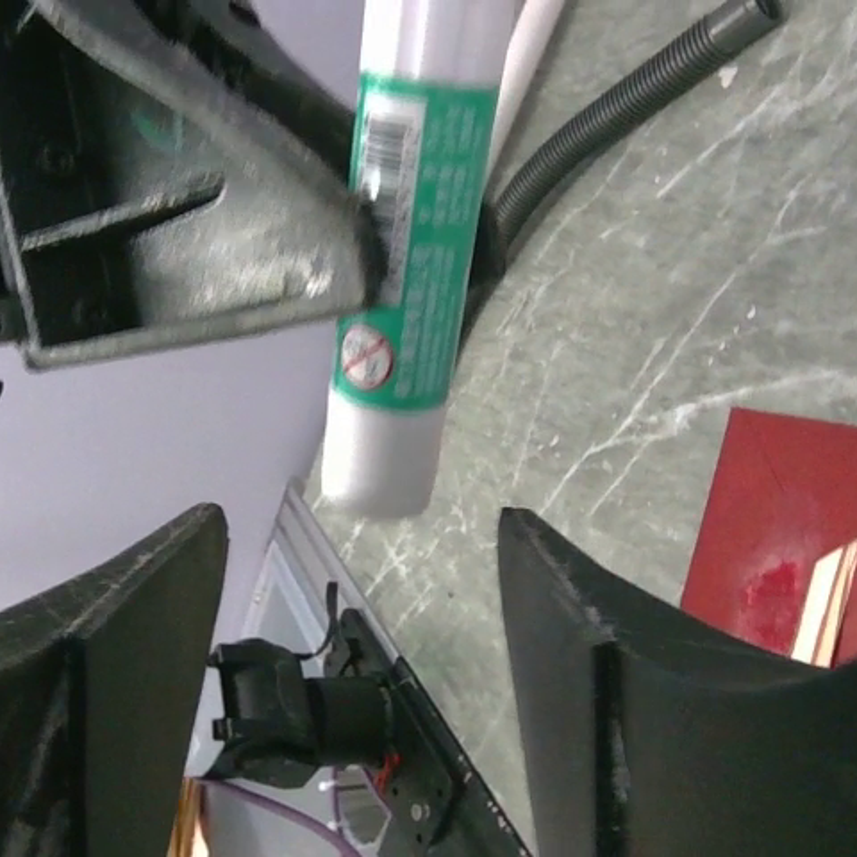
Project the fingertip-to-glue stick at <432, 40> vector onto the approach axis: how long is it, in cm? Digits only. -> 2.7
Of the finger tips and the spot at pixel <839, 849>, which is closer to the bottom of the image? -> the spot at pixel <839, 849>
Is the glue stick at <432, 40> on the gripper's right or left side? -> right
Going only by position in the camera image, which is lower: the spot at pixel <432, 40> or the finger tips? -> the finger tips
